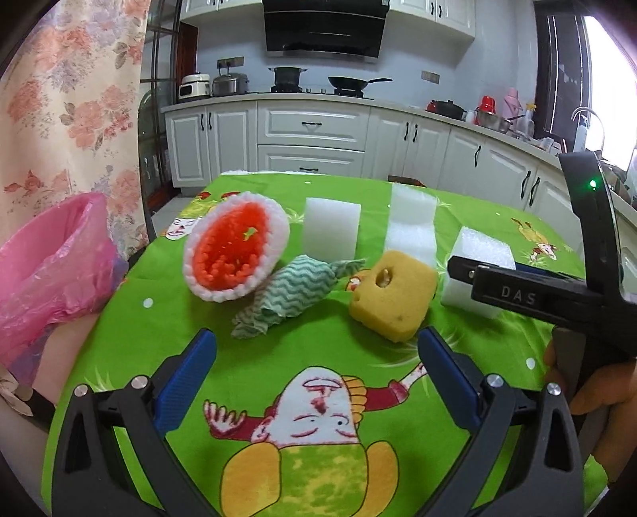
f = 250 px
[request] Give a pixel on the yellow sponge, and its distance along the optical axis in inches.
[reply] 392,296, 7 inches
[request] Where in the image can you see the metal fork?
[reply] I don't see any metal fork in this image.
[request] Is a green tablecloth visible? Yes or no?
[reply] yes
